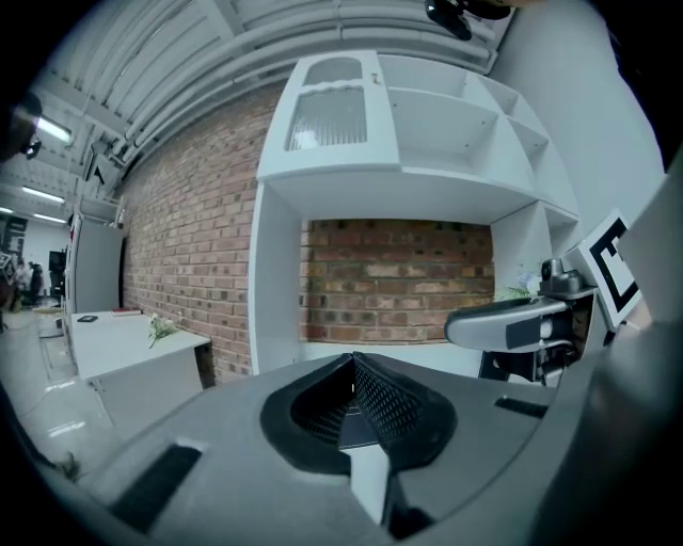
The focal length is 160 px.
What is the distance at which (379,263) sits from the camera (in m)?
0.567

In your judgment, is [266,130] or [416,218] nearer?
[416,218]

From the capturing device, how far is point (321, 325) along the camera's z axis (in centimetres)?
57.6

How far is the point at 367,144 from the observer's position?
263 millimetres

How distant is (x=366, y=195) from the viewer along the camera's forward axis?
373 millimetres

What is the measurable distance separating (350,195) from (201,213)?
2.812ft

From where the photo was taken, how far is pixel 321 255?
58.8cm

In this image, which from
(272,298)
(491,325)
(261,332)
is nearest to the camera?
(491,325)

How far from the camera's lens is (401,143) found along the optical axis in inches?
19.53

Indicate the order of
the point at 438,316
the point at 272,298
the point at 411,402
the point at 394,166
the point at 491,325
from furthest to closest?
the point at 438,316 > the point at 272,298 > the point at 394,166 > the point at 491,325 > the point at 411,402

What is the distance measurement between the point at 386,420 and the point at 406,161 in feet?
2.287

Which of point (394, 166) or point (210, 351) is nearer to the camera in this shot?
point (394, 166)

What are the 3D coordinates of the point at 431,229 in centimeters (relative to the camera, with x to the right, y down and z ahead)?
(31.9, -16.3, 55.3)

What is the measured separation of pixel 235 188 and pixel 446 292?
104.6 cm

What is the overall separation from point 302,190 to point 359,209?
17.4 cm

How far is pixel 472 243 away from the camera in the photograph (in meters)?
0.535

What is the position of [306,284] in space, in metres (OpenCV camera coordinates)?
(-0.147, 0.041, 0.588)

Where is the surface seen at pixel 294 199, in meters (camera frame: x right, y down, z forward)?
(-0.138, -0.194, 0.393)

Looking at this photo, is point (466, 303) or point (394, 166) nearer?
point (394, 166)

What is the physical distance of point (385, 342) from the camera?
55.1 centimetres

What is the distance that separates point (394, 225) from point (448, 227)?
21.7 cm

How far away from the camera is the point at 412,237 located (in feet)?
1.834

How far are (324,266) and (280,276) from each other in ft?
0.713
